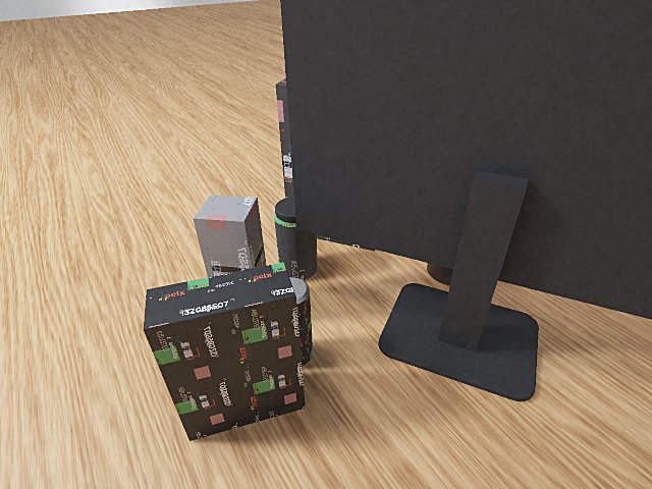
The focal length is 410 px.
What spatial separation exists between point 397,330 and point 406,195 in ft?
0.729

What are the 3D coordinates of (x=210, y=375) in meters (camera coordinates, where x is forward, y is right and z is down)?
(0.447, -0.127, 0.144)

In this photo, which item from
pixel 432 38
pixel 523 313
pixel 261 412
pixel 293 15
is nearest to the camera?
pixel 432 38

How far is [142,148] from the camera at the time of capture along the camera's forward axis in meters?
1.247

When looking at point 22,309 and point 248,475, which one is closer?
point 248,475

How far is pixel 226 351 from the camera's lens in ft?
1.423

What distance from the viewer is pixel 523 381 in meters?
0.555

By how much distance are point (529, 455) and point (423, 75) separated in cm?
45.8

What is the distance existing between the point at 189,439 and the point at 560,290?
1.637 ft

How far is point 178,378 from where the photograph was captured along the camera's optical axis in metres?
0.435

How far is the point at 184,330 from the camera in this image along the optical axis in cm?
39.9

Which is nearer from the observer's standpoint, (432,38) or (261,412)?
(432,38)

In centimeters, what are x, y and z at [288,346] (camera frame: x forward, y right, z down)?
(45.8, -4.2, 11.5)

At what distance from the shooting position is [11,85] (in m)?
1.855

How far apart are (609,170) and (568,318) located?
0.328m

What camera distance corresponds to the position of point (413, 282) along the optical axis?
28.90 inches

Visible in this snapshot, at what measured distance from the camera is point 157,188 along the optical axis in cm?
103.5

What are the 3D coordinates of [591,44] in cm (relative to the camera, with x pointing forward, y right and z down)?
(36.7, 23.9, -18.0)

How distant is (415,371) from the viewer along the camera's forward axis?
582mm

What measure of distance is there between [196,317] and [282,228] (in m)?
0.301

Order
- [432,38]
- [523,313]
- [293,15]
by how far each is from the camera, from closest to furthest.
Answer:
[432,38], [293,15], [523,313]

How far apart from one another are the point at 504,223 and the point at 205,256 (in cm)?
39.8

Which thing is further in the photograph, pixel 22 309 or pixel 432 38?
pixel 22 309
